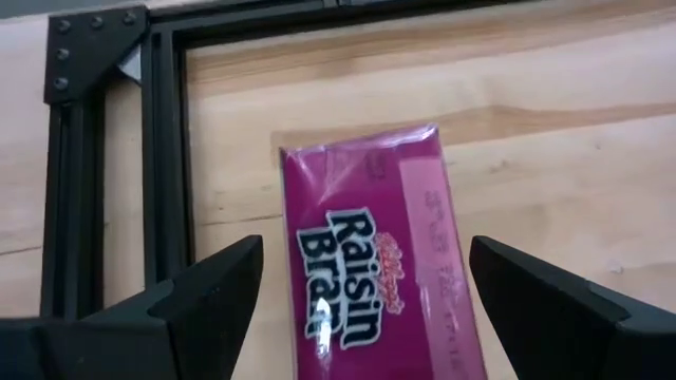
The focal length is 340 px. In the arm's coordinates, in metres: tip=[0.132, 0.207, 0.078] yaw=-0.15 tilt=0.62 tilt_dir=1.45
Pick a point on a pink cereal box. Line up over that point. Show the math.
Pink cereal box: pixel (369, 263)
Where the gripper would land: (372, 252)
Gap right in the image ~ -0.002 m
Gap up in the image ~ -0.005 m
Image right, in the arm's axes = (cos(yaw), sin(yaw)) = (cos(-0.15), sin(-0.15)) = (0.989, -0.149)
Image up, in the arm's axes = (-sin(yaw), cos(yaw)) = (0.149, 0.989)
Move = gap right * image right + gap up * image up = -0.002 * (0.989, -0.149) + (-0.005) * (0.149, 0.989) = (-0.003, -0.005) m
New position = tip + move = (0.132, 0.207) + (-0.003, -0.005) = (0.129, 0.202) m
Distance to move = sqrt((-0.003)**2 + (-0.005)**2) = 0.006 m
Lined up already (within 0.02 m)? 0.006 < 0.02, so yes
